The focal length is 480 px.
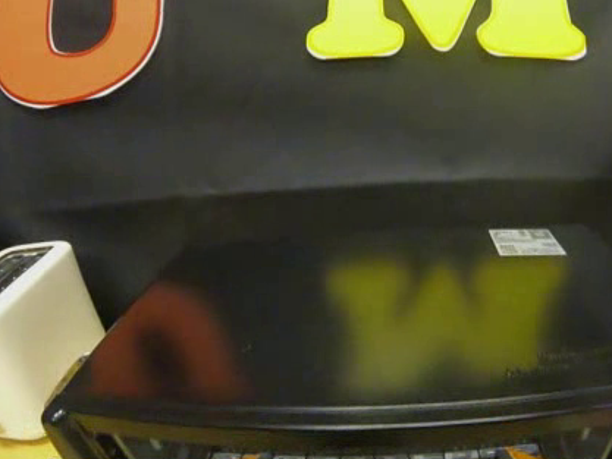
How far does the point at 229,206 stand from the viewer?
503 mm

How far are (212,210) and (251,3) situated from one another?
0.257 m

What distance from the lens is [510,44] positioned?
1.399ft

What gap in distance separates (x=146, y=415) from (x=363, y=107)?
0.393m

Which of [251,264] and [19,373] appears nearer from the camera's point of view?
[251,264]

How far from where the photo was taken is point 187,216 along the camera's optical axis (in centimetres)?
51.2

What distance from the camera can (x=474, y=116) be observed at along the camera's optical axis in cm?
45.2

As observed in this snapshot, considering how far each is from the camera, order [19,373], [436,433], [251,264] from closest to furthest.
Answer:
[436,433]
[251,264]
[19,373]

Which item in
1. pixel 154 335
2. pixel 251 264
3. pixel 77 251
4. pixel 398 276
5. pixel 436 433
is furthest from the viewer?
pixel 77 251

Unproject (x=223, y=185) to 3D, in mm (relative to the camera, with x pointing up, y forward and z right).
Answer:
(54, 497, -89)

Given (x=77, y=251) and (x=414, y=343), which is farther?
(x=77, y=251)

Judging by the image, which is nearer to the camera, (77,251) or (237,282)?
(237,282)

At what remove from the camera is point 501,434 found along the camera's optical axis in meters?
0.134

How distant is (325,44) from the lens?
0.447 meters

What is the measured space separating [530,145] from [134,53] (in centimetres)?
44.8

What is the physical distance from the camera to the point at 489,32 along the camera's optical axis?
0.426 m

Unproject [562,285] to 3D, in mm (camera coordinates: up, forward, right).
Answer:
(-32, 216, 133)

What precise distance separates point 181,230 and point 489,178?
1.129 ft

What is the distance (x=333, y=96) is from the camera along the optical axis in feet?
1.514

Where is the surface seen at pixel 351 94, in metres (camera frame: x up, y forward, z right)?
(0.157, 0.459, 0.042)

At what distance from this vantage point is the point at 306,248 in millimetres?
300

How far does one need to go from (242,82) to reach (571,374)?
0.429 m

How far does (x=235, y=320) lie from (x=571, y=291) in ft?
0.555
